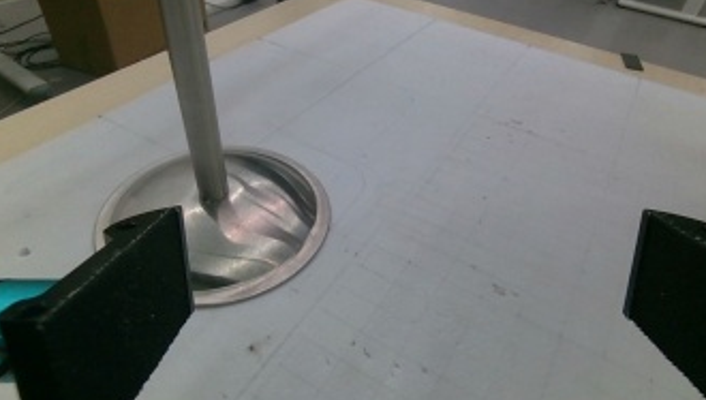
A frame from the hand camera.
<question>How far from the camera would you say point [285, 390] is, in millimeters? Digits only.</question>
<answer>226</answer>
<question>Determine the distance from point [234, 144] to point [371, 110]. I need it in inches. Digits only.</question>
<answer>5</answer>
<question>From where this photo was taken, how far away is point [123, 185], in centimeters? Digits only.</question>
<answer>32</answer>
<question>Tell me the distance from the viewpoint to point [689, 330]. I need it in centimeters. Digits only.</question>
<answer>7</answer>
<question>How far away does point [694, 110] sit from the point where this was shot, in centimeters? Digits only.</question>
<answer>47</answer>
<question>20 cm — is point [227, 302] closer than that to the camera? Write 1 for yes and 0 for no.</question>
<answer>0</answer>
